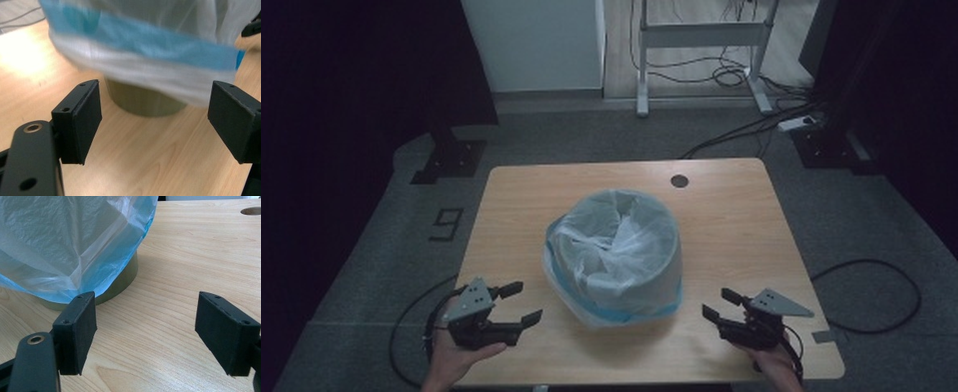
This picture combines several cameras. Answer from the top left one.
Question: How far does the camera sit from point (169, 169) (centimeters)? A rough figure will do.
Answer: 23 cm.

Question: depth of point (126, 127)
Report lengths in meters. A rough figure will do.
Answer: 0.27 m.

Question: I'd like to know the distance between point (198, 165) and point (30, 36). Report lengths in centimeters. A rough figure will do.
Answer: 48 cm.

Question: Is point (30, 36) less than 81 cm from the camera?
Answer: Yes.

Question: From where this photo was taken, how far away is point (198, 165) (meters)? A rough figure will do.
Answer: 0.23 m.

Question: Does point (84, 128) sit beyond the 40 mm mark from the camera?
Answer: Yes.

